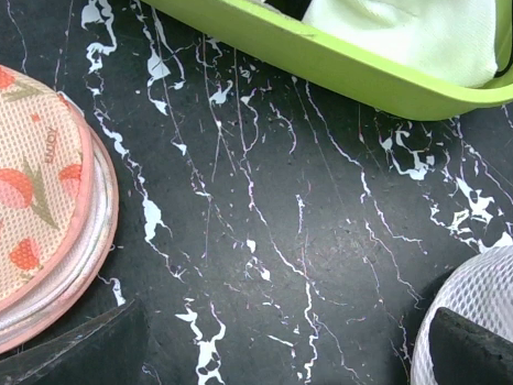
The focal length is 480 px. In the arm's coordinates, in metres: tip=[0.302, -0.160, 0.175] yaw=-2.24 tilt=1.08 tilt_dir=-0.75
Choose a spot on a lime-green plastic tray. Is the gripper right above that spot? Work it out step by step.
Lime-green plastic tray: pixel (247, 25)
Spot straight below the gripper: (253, 336)
Offset right in the picture: about -0.012 m
Offset up in the picture: about 0.181 m
Picture right, in the arm's axes = (cos(yaw), sin(yaw)) = (cos(-2.24), sin(-2.24)) = (-0.620, -0.784)
Picture up, in the arm's axes = (-sin(yaw), cos(yaw)) = (0.784, -0.620)
Move = offset right * picture right + offset up * picture up = -0.012 * (-0.620, -0.784) + 0.181 * (0.784, -0.620) = (0.149, -0.103) m
Goal = tip + move = (0.302, -0.160) + (0.149, -0.103) = (0.451, -0.263) m
Length of the move = sqrt(0.149^2 + (-0.103)^2) = 0.181 m
Lined up (within 0.02 m)? 0.181 >= 0.02, so no
